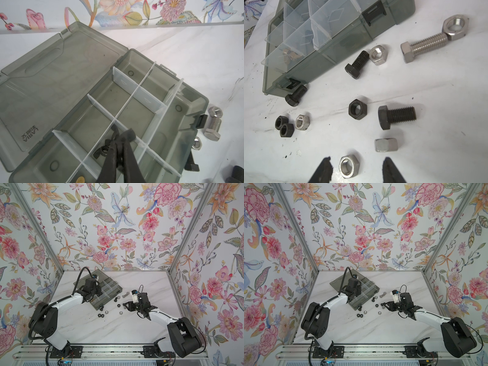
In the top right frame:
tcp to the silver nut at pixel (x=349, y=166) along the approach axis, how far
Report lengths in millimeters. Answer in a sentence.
Along the tool axis, the silver nut at pixel (x=349, y=166) sits beyond the tool tip by 56 mm.
